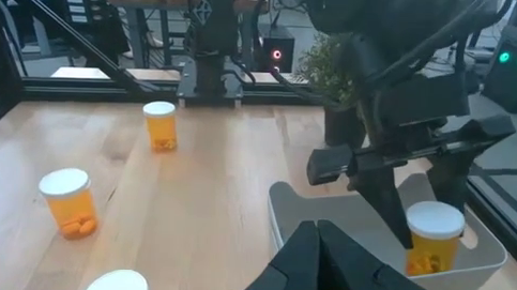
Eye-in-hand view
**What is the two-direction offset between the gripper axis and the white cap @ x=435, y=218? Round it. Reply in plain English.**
The sideways and vertical offset from the gripper's axis to the white cap @ x=435, y=218 is 12 centimetres right and 7 centimetres down.

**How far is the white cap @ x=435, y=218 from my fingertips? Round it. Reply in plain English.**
The white cap @ x=435, y=218 is located 22 centimetres from the end effector's fingertips.

